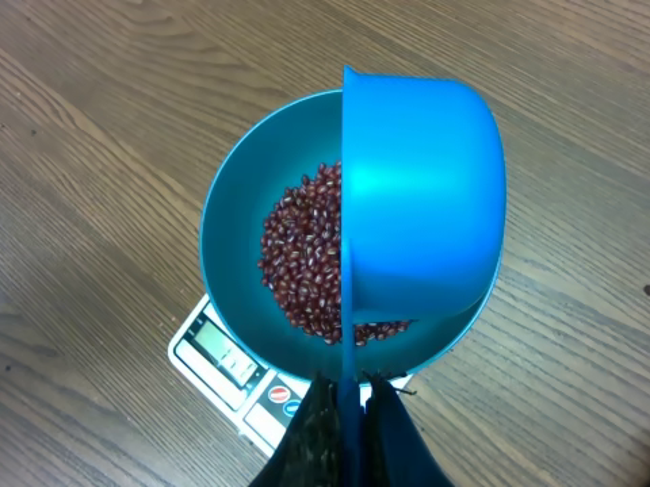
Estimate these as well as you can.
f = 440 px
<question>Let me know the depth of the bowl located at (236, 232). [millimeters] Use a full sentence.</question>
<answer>From the lens, the bowl located at (236, 232) is about 285 mm away.</answer>
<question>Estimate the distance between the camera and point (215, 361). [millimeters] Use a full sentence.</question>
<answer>The camera depth at point (215, 361) is 327 mm.</answer>
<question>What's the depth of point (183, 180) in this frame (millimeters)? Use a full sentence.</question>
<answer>Point (183, 180) has a depth from the camera of 384 mm.</answer>
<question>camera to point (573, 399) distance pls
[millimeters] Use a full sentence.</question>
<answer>The range from the camera to point (573, 399) is 286 mm.</answer>
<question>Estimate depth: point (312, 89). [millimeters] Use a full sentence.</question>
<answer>The camera depth at point (312, 89) is 379 mm.</answer>
